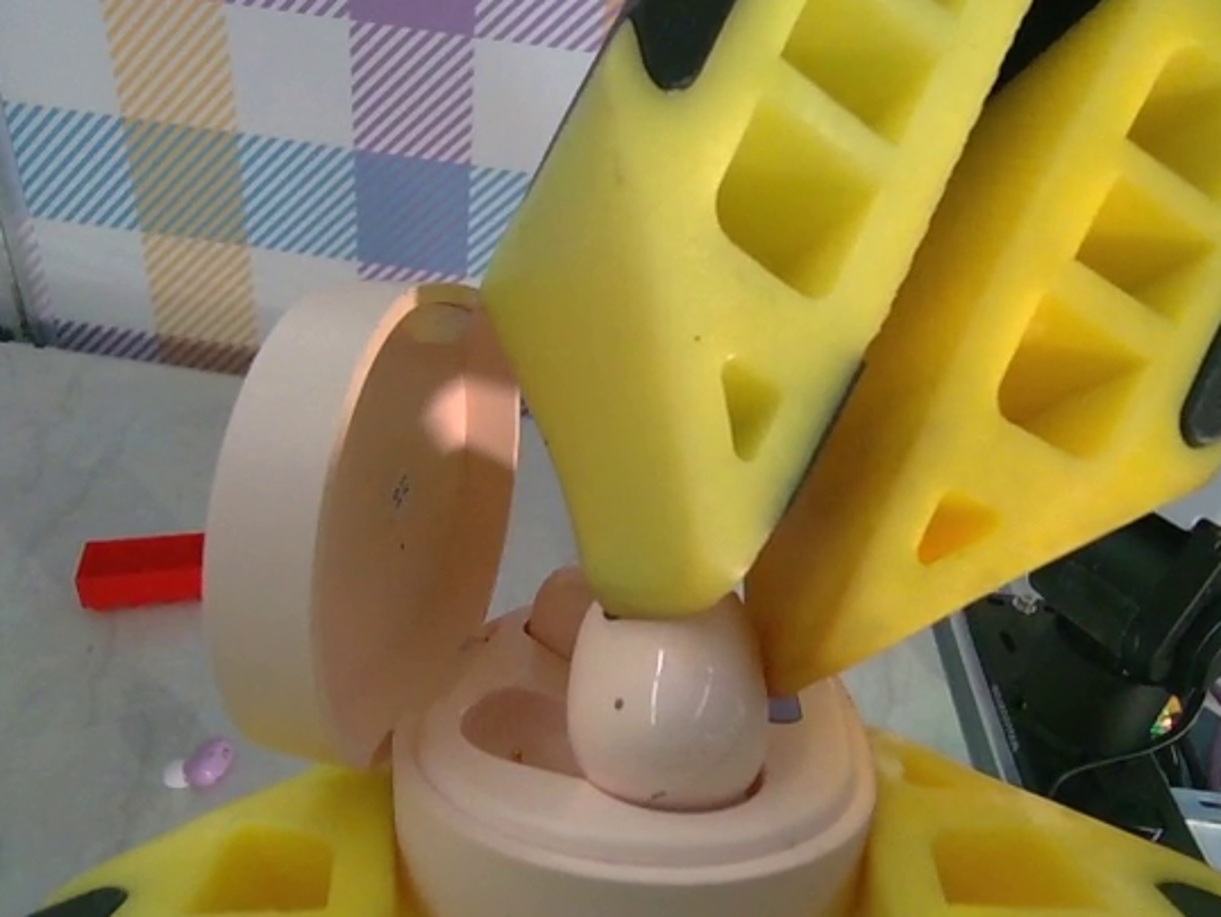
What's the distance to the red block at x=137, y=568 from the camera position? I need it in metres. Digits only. 0.455
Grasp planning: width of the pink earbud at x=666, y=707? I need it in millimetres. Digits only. 15
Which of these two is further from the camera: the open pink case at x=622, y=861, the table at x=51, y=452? table
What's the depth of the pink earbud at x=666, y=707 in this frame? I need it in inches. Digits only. 2.5
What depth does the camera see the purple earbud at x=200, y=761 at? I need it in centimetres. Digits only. 37.5
